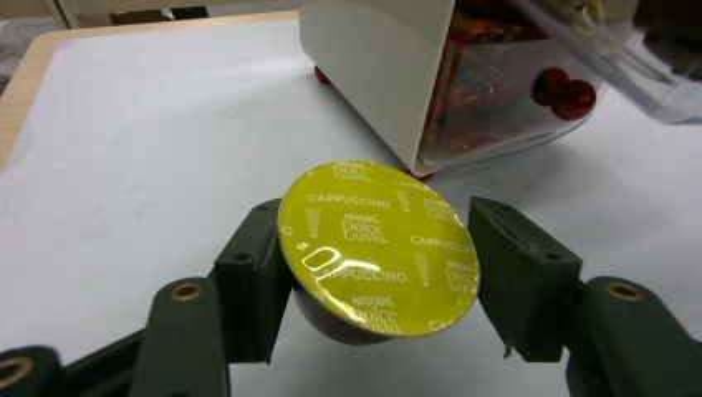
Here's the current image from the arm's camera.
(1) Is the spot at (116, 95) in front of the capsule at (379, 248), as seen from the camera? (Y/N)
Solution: N
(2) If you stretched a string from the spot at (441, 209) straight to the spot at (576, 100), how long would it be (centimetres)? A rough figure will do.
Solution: 10
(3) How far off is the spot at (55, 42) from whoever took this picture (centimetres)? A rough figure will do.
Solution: 35
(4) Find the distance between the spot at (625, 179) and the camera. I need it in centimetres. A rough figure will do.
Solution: 21
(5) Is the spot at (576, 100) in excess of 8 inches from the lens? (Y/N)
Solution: N
